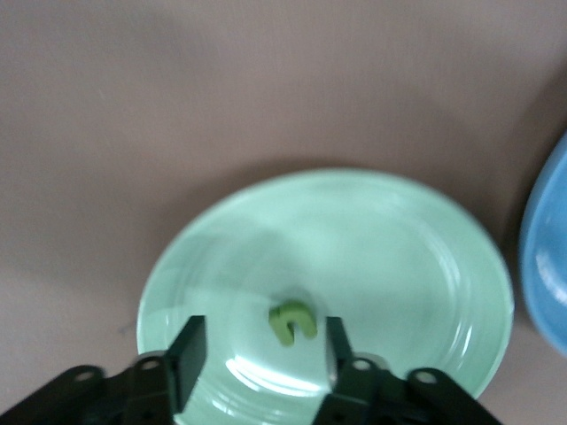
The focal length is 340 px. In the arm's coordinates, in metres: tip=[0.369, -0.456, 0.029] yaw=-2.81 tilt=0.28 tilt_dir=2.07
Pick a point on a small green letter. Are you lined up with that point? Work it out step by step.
Small green letter: at (291, 321)
Going straight down, the gripper lands at: (265, 306)
Gap right in the picture ≈ 0.015 m
Gap up in the picture ≈ -0.012 m
Picture right, in the arm's axes = (cos(yaw), sin(yaw)) = (cos(-2.81), sin(-2.81)) = (-0.946, -0.326)
Picture up, in the arm's axes = (-sin(yaw), cos(yaw)) = (0.326, -0.946)
Move = gap right × picture right + gap up × picture up = 0.015 × (-0.946, -0.326) + (-0.012) × (0.326, -0.946) = (-0.018, 0.006) m
Goal = tip + move = (0.369, -0.456) + (-0.018, 0.006) = (0.351, -0.450) m
Distance to move = √((-0.018)² + 0.006²) = 0.019 m
Lined up (within 0.02 m)? 0.019 < 0.02, so yes
